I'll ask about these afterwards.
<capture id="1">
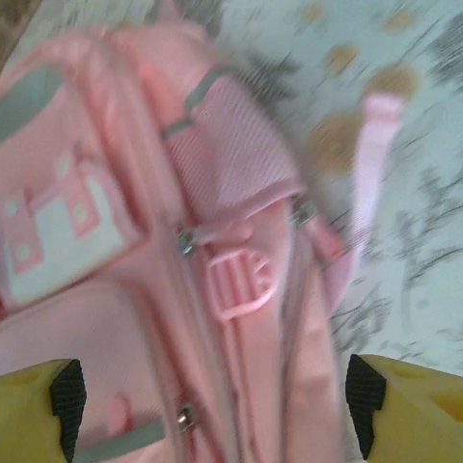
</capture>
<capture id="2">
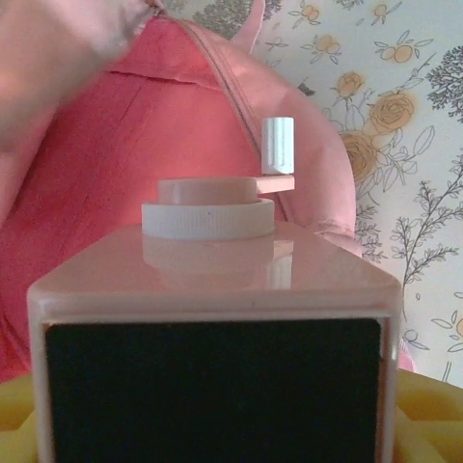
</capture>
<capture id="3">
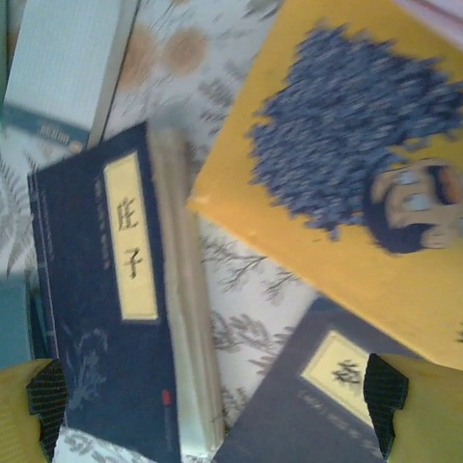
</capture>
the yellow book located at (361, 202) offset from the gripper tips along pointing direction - 3.7 inches
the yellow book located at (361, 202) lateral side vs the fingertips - right
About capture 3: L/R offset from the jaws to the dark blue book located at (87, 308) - left 3.2 inches
